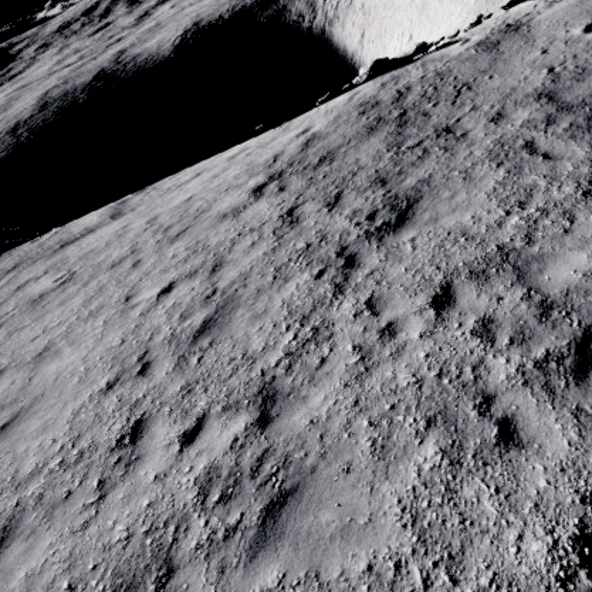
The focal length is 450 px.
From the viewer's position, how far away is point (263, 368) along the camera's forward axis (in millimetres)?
6922

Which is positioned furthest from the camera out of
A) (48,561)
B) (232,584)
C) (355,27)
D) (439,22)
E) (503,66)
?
(355,27)

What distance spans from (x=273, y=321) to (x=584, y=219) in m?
5.02

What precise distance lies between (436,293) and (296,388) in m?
2.54

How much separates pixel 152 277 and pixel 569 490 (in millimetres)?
8782

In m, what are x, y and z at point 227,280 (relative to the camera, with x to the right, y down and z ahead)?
(-1.38, -0.31, 9.15)

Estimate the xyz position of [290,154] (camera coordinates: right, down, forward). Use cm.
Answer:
(-17, -398, 1292)

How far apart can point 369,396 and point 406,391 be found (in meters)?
0.47

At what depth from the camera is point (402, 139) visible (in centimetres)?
1114

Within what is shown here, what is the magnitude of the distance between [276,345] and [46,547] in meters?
4.13

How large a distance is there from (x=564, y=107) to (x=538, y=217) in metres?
3.88

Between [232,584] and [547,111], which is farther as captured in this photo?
[547,111]

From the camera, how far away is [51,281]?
1226 cm

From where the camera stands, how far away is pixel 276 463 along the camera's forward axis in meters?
5.59

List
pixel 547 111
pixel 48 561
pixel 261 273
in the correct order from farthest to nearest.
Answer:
pixel 547 111, pixel 261 273, pixel 48 561

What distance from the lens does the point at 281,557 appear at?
4.72 m

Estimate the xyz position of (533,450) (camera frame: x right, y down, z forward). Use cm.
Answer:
(243, 159, 467)

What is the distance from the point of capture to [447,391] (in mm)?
5529

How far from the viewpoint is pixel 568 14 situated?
13418 mm

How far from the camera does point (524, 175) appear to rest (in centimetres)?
829

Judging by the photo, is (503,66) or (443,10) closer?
(503,66)

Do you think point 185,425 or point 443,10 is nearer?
point 185,425

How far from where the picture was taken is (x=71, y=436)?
7278 millimetres
